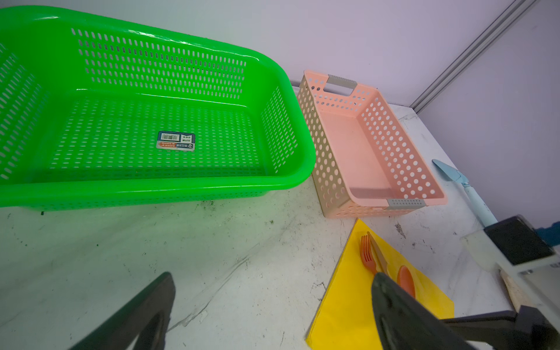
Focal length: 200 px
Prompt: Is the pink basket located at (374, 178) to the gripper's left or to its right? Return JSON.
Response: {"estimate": "right"}

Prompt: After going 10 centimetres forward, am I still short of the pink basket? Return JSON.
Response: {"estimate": true}

